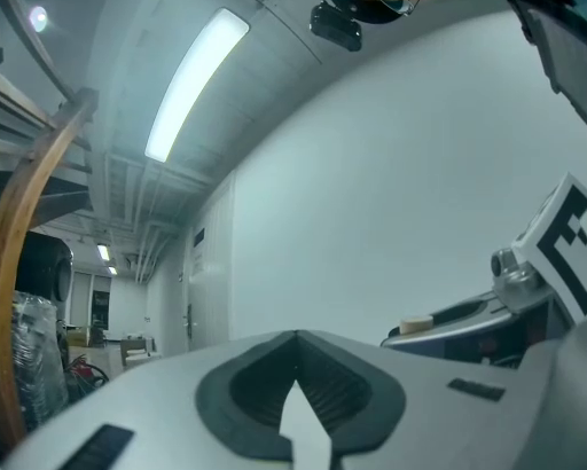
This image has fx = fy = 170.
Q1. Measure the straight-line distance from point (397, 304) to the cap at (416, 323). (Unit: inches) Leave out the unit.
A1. 9.9

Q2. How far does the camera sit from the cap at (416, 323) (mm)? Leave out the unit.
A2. 97

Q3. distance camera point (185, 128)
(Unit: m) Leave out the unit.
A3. 0.924

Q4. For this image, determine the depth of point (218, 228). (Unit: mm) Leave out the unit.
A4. 936

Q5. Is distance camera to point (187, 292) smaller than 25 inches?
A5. No

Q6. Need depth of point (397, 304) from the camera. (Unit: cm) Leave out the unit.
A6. 30.2

